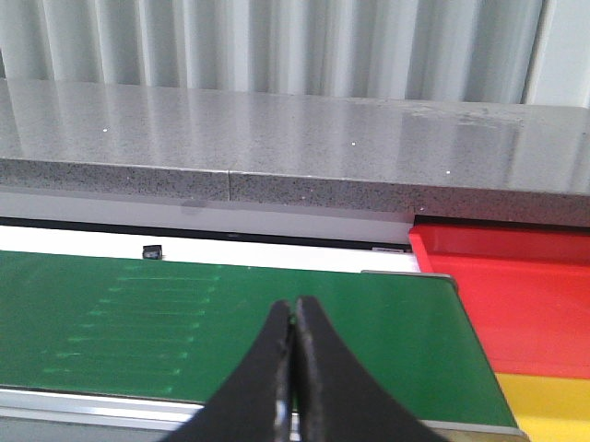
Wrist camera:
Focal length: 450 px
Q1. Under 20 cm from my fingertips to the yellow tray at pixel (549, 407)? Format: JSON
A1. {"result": false}

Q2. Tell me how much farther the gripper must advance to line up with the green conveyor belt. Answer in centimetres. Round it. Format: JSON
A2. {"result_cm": 16}

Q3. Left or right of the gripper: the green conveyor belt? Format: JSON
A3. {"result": "left"}

